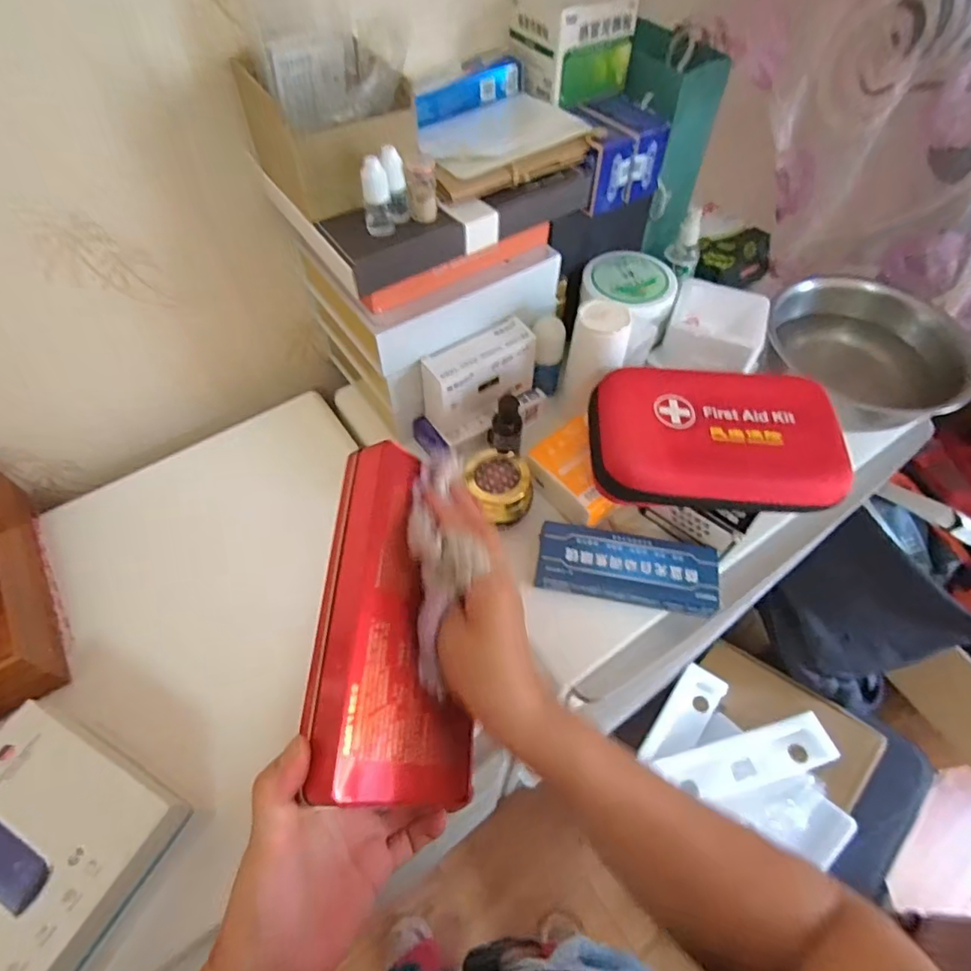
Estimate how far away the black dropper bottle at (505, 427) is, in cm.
54.5
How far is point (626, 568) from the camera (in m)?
0.486
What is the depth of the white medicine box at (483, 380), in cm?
55.7
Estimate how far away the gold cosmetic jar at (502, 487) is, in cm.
52.1
